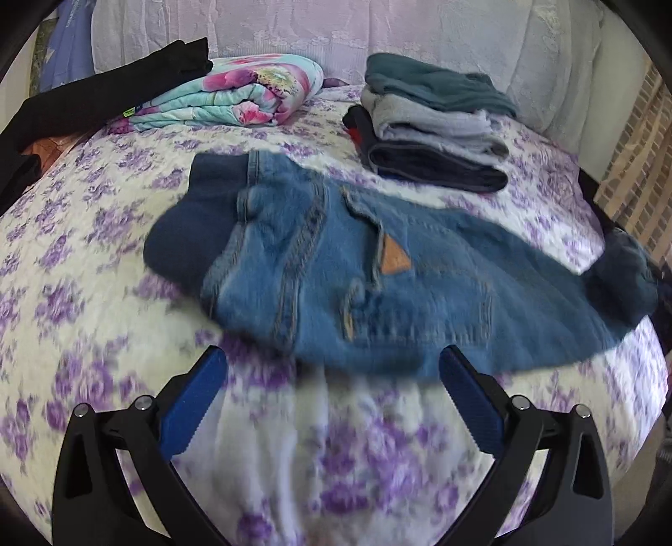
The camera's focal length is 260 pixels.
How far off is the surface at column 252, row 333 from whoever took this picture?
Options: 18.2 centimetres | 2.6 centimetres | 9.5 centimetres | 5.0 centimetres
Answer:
9.5 centimetres
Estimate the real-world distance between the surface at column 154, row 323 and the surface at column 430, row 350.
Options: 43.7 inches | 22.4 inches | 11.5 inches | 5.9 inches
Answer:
5.9 inches
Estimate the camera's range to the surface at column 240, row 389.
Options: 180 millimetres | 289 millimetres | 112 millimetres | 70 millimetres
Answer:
112 millimetres
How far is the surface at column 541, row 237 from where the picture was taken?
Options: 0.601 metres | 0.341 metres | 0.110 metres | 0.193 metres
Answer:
0.341 metres
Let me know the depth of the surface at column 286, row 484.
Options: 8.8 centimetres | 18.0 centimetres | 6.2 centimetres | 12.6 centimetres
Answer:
8.8 centimetres
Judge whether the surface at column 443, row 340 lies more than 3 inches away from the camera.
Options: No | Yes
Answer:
Yes
